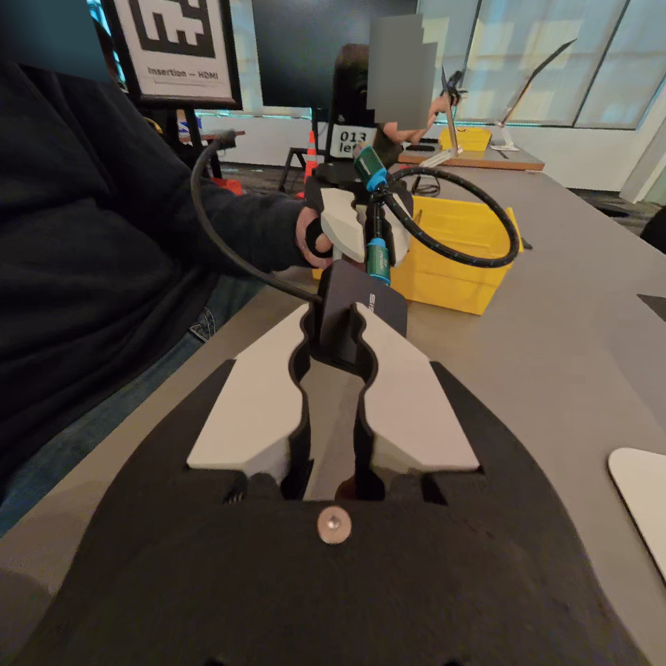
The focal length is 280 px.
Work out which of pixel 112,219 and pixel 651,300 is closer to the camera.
pixel 112,219
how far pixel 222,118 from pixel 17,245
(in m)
5.398 m
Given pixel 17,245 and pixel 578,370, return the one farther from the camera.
pixel 578,370
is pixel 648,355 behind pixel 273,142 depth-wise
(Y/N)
N
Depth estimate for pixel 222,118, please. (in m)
4.313 m
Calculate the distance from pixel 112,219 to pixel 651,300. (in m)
0.766 m
